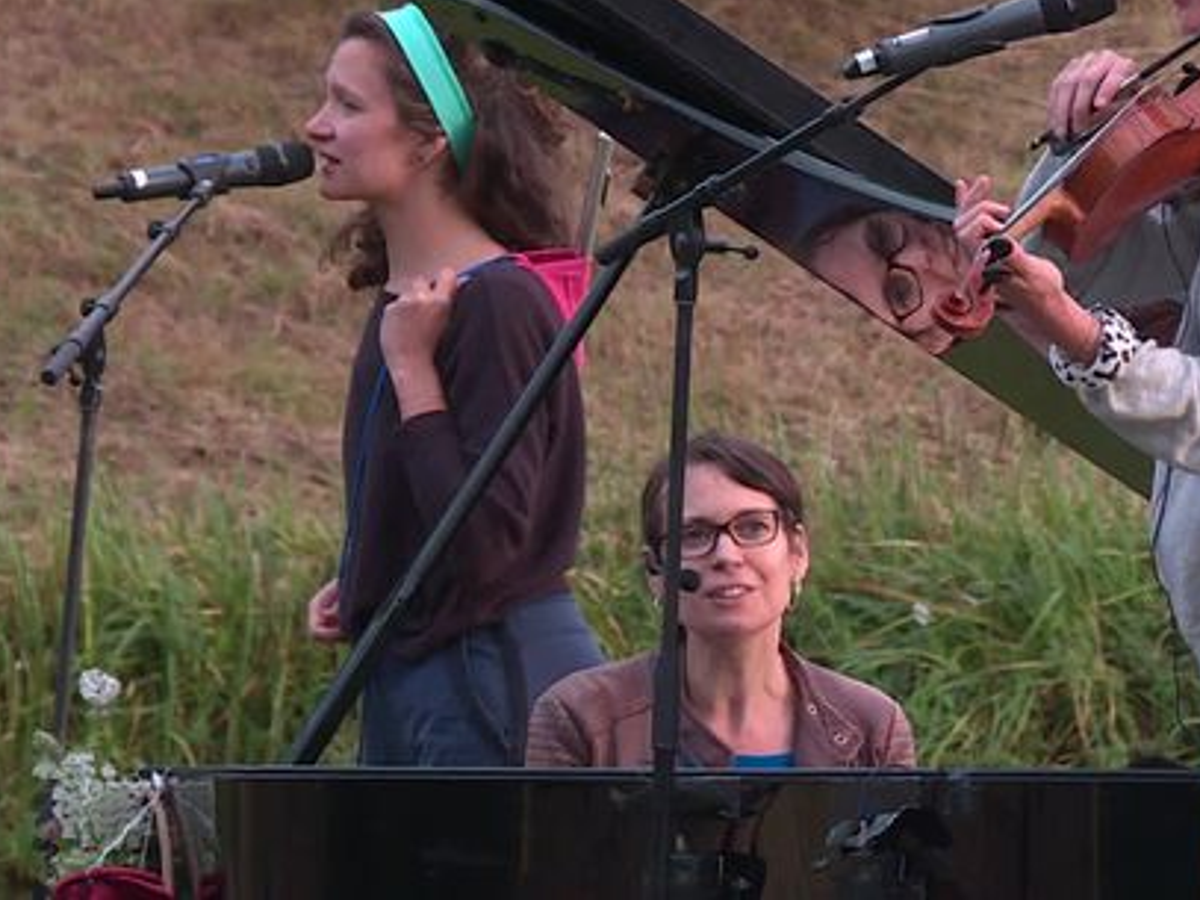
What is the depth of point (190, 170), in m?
10.992
